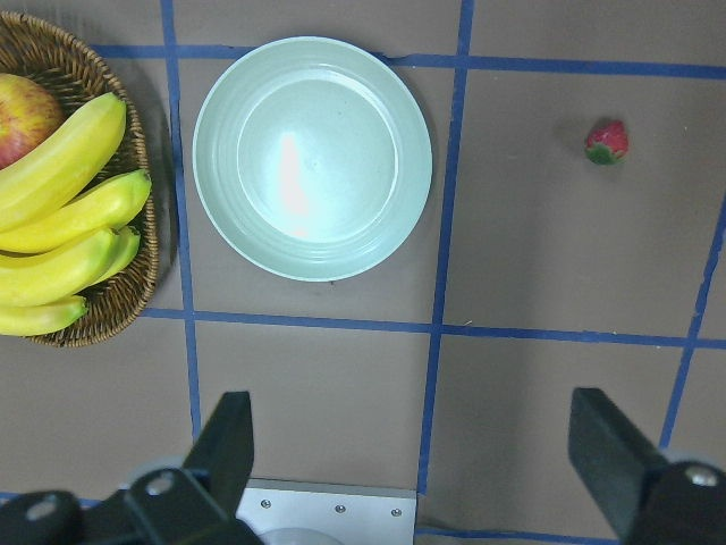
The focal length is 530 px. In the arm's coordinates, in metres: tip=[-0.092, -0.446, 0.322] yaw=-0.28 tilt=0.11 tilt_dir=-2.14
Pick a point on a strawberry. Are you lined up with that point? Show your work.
Strawberry: pixel (606, 147)
Spot straight below the gripper: (403, 207)
Offset right in the picture ≈ 0.159 m
Offset up in the picture ≈ 0.048 m
Picture right, in the arm's axes = (cos(yaw), sin(yaw)) = (cos(-0.28), sin(-0.28)) = (0.961, -0.276)
Picture up, in the arm's axes = (-sin(yaw), cos(yaw)) = (0.276, 0.961)
Move = offset right · picture right + offset up · picture up = 0.159 · (0.961, -0.276) + 0.048 · (0.276, 0.961) = (0.166, 0.002) m
New position = tip + move = (-0.092, -0.446) + (0.166, 0.002) = (0.074, -0.444) m
Length of the move = √(0.166² + 0.002²) = 0.166 m
Lined up (within 0.02 m)? 0.166 ≥ 0.02, so no
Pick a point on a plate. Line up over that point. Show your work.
Plate: pixel (311, 152)
Spot straight below the gripper: (403, 207)
Offset right in the picture ≈ -0.077 m
Offset up in the picture ≈ 0.047 m
Picture right, in the arm's axes = (cos(yaw), sin(yaw)) = (cos(-0.28), sin(-0.28)) = (0.961, -0.276)
Picture up, in the arm's axes = (-sin(yaw), cos(yaw)) = (0.276, 0.961)
Move = offset right · picture right + offset up · picture up = -0.077 · (0.961, -0.276) + 0.047 · (0.276, 0.961) = (-0.061, 0.066) m
New position = tip + move = (-0.092, -0.446) + (-0.061, 0.066) = (-0.153, -0.380) m
Length of the move = √((-0.061)² + 0.066²) = 0.090 m
Lined up before moving (within 0.02 m)? 0.090 ≥ 0.02, so no
